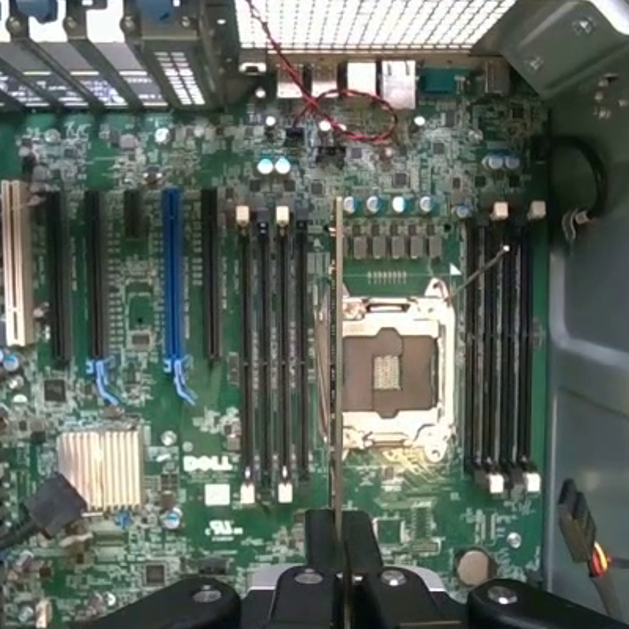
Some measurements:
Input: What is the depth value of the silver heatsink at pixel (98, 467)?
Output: Approx. 33.7cm.
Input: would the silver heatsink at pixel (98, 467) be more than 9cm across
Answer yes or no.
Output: No.
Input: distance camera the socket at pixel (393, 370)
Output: Approx. 34.6cm.
